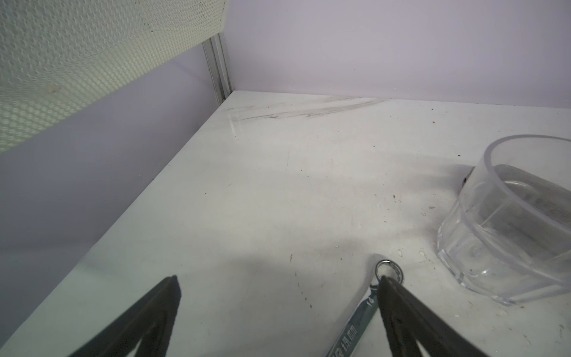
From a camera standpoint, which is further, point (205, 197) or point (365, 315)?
point (205, 197)

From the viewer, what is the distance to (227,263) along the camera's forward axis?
0.186 meters

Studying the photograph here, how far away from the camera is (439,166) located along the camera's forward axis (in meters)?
0.241

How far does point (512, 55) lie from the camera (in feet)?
0.994

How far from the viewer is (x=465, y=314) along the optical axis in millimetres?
145

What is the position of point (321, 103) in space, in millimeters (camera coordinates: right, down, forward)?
(75, -124, 370)

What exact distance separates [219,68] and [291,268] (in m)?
0.412

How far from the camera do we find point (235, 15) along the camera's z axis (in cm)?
38.0

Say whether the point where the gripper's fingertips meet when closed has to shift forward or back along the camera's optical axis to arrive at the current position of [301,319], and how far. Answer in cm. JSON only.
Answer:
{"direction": "forward", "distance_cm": 5.8}

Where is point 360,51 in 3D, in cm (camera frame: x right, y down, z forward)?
(14.3, -20.6, 35.8)

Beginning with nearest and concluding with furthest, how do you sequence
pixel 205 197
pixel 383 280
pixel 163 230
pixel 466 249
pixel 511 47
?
pixel 383 280 < pixel 466 249 < pixel 163 230 < pixel 205 197 < pixel 511 47

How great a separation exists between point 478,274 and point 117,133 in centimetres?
38.0

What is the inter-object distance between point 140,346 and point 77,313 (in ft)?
0.506

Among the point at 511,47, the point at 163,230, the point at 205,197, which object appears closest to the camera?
the point at 163,230

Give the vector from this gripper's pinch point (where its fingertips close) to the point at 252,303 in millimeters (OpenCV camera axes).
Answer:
(-21, 45, 68)

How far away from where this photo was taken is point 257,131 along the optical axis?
1.076 feet

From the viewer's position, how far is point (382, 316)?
9.5cm

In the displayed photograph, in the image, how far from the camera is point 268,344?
0.144 m

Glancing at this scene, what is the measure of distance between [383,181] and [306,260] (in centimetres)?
12.7

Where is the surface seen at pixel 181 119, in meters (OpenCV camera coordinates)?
(-0.172, -0.091, 0.349)

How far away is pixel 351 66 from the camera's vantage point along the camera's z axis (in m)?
0.376

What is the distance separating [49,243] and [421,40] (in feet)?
1.795

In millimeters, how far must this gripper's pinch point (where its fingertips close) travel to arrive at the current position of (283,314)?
78

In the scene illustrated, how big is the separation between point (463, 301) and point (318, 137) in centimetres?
22.2

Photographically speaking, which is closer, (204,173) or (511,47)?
(204,173)

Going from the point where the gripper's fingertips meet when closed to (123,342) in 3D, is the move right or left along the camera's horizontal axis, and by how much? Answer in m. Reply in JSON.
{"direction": "left", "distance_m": 0.049}

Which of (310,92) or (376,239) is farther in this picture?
(310,92)
